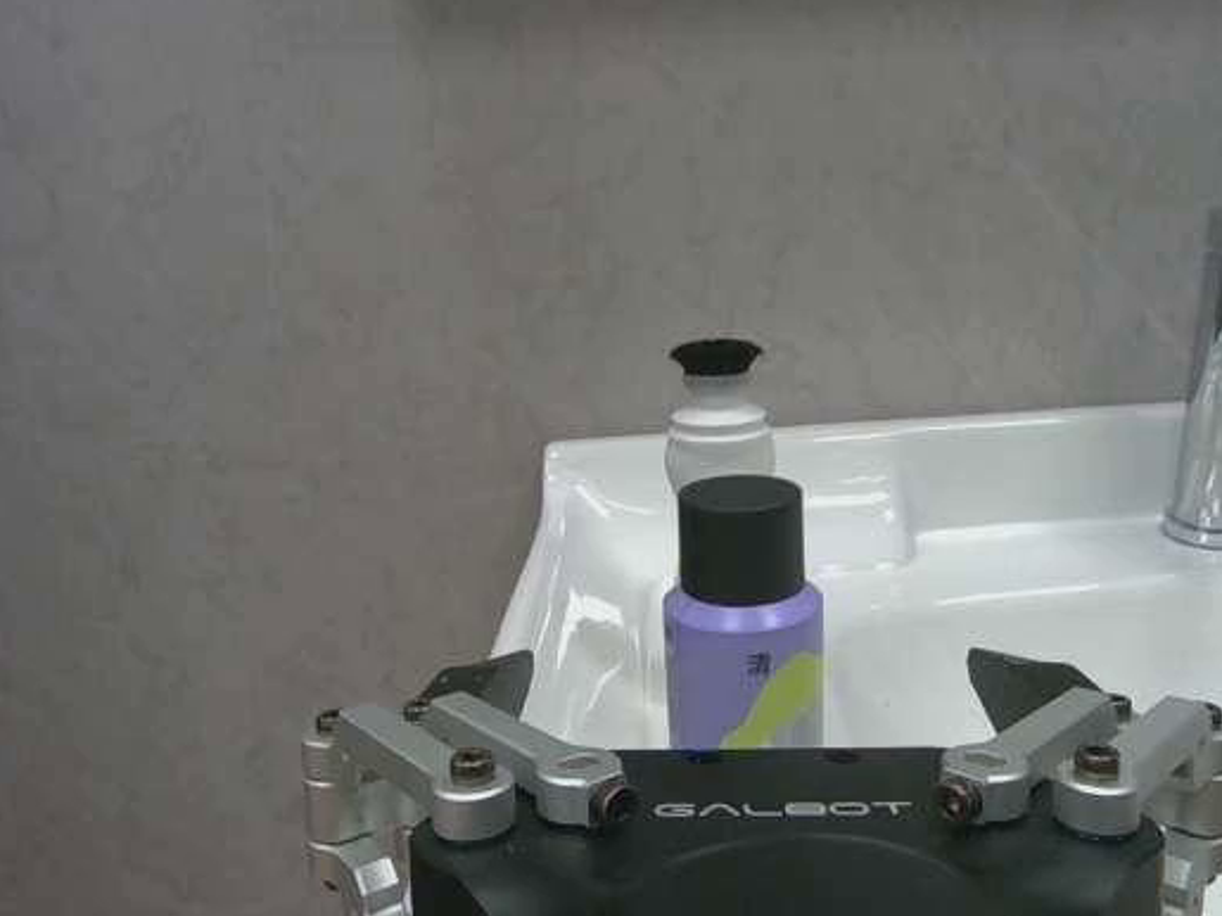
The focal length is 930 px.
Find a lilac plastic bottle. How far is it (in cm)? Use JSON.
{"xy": [746, 668], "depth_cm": 24.1}
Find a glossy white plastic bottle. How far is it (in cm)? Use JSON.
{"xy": [717, 440], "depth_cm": 35.1}
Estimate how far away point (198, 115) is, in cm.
52.3
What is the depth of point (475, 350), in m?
0.563
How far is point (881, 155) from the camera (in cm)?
55.5
